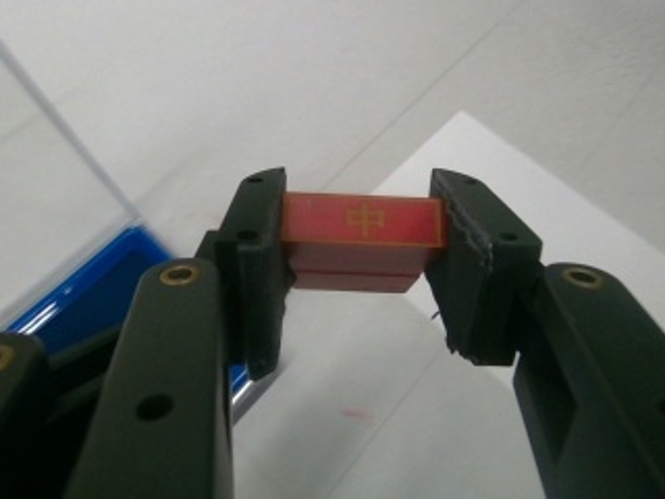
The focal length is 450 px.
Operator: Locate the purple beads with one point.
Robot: Purple beads not found.
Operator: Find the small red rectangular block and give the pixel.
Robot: x=362, y=223
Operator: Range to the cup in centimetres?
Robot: Not visible.
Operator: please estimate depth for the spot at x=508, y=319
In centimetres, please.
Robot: 8.6
